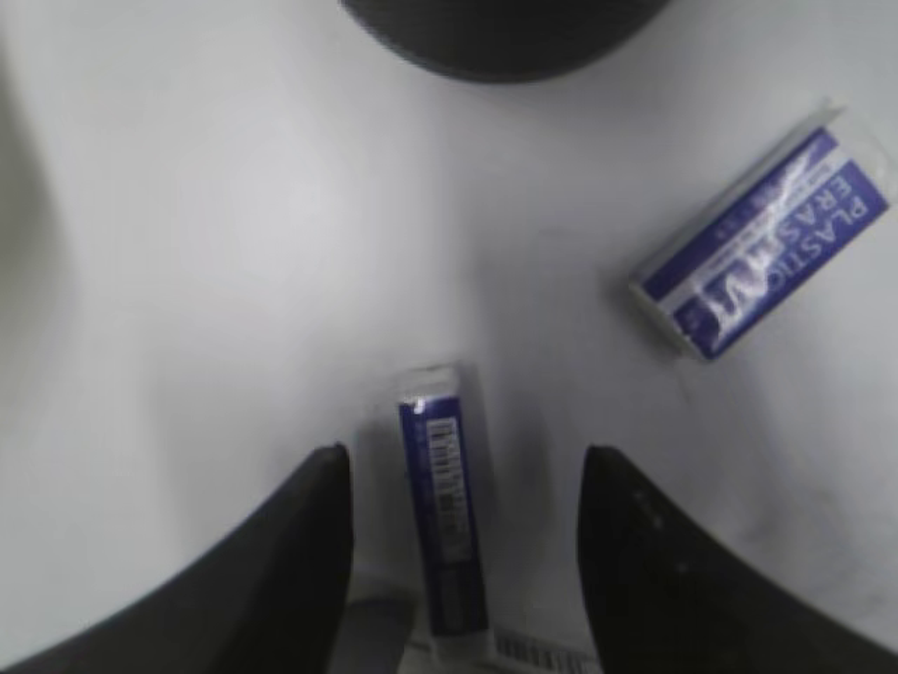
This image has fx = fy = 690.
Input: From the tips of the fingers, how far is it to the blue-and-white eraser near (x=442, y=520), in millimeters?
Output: I'd put it at 6 millimeters.
